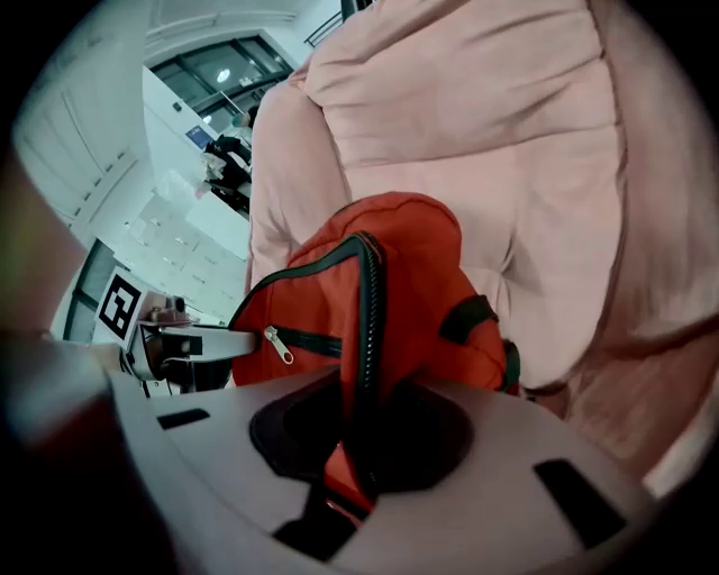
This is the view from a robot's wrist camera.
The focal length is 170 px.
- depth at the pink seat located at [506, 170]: 0.12 m
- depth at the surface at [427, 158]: 0.17 m
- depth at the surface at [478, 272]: 0.20 m
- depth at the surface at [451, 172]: 0.16 m
